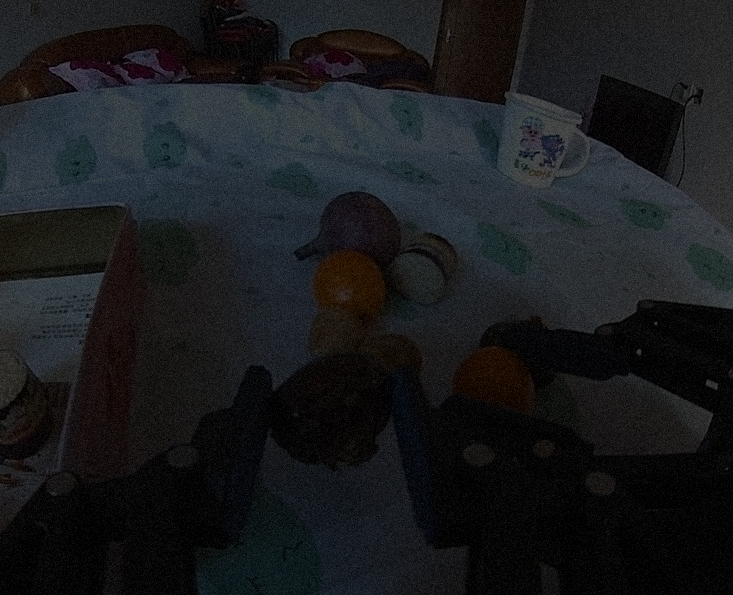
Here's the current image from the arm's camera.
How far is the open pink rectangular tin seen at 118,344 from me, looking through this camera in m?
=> ~0.14 metres.
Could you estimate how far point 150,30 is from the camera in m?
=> ~2.54 metres.
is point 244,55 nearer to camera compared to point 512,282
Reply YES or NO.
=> NO.
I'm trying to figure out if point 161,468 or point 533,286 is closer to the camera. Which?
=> Point 161,468.
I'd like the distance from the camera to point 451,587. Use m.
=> ~0.11 metres.
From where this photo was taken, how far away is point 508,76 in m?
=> ~3.80 metres.
